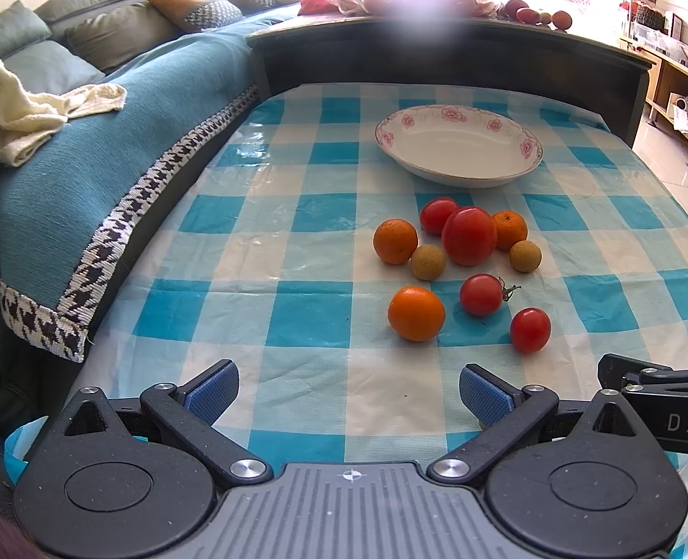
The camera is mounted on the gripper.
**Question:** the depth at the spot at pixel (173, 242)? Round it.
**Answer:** 0.29 m

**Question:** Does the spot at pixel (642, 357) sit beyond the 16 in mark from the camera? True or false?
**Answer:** false

